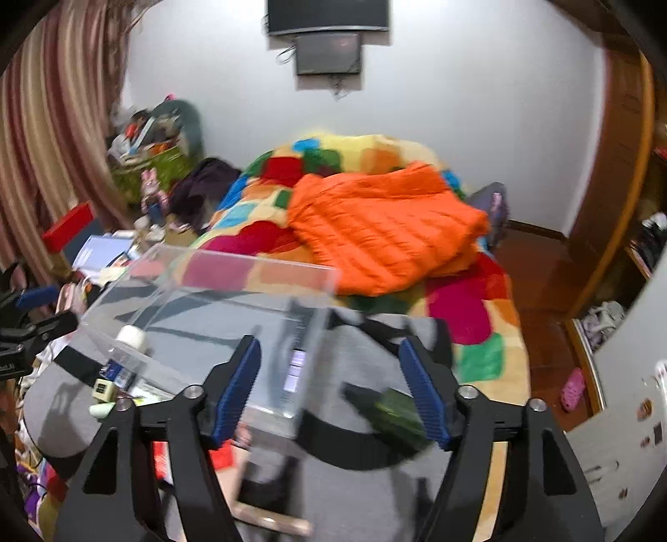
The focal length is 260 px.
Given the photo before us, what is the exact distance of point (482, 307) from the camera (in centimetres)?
47.8

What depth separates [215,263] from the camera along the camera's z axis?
11.70 inches

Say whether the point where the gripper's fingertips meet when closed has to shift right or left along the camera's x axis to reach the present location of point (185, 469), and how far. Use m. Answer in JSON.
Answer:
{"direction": "left", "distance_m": 0.035}

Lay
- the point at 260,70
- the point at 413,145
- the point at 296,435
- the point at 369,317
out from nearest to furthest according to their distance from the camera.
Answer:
the point at 296,435 < the point at 369,317 < the point at 413,145 < the point at 260,70

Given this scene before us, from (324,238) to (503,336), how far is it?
41.5cm

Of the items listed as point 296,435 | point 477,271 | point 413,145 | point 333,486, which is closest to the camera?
point 333,486

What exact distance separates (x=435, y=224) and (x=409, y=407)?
0.395m

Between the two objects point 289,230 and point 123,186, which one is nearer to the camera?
point 289,230

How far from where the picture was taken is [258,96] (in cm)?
137.4

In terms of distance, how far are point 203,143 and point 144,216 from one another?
1000 mm

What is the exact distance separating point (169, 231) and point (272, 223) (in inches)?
26.41

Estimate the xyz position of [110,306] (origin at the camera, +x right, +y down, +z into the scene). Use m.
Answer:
(-0.261, 0.036, 0.226)

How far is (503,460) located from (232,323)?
0.441 meters

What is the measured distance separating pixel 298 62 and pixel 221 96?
1.999ft

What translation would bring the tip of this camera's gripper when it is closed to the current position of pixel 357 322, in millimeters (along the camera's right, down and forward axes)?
(32, 16, 161)

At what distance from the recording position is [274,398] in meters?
0.225

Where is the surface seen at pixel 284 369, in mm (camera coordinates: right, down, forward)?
(-45, 96, 252)

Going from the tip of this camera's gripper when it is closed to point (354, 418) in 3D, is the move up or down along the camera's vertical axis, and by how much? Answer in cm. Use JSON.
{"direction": "down", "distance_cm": 9.5}

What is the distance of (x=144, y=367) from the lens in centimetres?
18.5

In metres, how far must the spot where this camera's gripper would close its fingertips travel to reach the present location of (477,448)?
0.091

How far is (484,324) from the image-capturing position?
44.4cm

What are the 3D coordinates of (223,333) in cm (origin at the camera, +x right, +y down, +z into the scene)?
(-12.5, 6.9, 28.5)

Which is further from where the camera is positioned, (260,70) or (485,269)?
(260,70)

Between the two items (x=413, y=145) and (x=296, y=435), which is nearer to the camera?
(x=296, y=435)

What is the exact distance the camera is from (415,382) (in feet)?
0.298

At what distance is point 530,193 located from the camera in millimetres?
1469

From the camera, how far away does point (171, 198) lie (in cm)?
91.6
